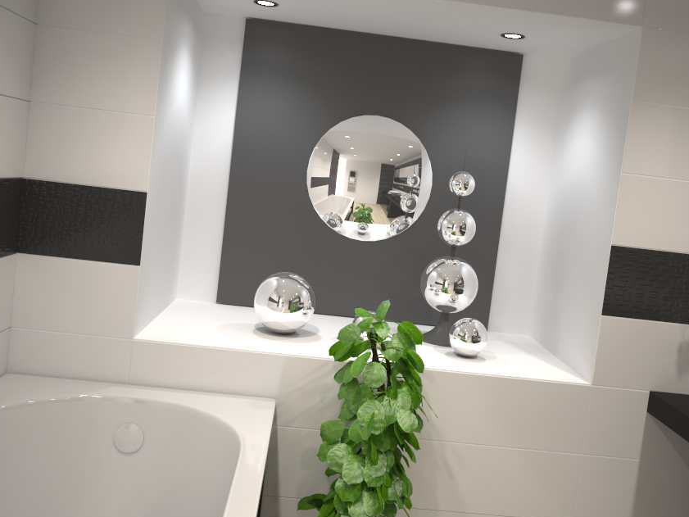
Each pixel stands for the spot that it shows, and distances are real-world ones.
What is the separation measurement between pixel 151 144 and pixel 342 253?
1.21 m

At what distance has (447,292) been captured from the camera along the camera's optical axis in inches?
126

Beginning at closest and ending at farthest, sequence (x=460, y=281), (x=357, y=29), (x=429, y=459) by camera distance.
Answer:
(x=429, y=459)
(x=460, y=281)
(x=357, y=29)

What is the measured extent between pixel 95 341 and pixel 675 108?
238 cm

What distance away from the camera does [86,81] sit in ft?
8.70

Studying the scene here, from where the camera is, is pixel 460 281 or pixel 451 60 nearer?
pixel 460 281

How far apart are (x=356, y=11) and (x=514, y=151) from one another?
1.10 m

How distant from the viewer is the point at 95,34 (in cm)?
263

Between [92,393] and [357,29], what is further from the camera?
[357,29]

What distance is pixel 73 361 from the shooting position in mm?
2774

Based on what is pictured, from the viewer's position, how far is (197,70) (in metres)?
3.42

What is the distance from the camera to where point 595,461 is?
9.53 ft

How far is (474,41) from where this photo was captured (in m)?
3.36

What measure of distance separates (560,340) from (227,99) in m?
1.93

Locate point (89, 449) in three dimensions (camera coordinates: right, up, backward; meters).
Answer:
(-0.90, -0.67, -2.63)

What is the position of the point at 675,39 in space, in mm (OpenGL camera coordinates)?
(1265, 835, -2712)

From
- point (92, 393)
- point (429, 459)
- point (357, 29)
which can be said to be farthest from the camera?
point (357, 29)

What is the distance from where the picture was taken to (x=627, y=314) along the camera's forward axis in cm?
284

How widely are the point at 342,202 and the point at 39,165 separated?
4.57 feet

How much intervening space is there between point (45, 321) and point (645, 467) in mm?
2400

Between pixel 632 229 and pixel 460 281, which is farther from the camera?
pixel 460 281

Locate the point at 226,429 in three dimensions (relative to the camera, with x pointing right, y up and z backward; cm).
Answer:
(-40, -58, -250)

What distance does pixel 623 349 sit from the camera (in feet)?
9.36
